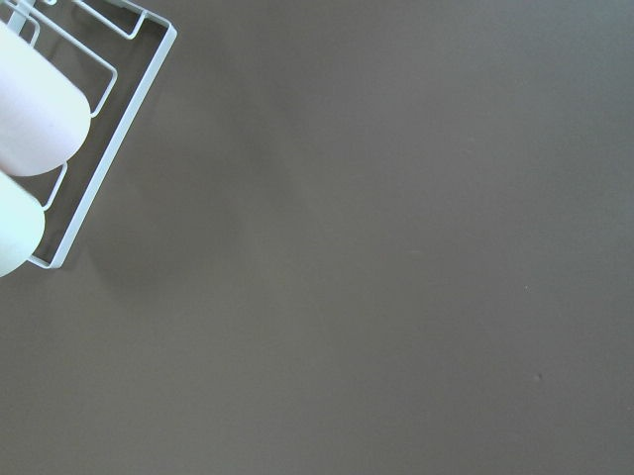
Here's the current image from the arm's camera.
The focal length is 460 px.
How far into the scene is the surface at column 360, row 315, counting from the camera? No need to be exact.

around 0.38 m

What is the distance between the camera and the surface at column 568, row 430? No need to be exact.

around 0.36 m

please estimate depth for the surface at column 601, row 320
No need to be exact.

around 0.36 m

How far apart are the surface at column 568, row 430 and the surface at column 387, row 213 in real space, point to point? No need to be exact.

around 0.22 m

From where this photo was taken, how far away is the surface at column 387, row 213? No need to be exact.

around 0.38 m

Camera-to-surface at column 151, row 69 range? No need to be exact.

around 0.40 m

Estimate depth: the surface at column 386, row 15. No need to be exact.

around 0.40 m

